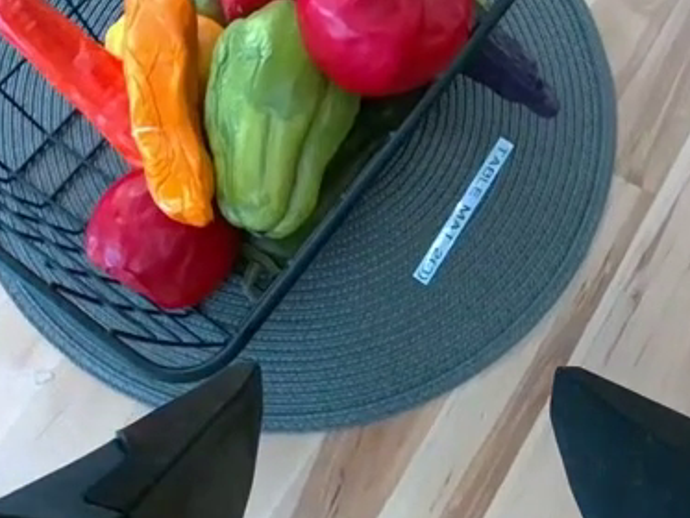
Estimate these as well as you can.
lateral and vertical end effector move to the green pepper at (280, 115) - 0.046 m left / 0.039 m up
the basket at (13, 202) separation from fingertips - 0.303 m
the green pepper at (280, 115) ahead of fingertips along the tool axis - 0.161 m
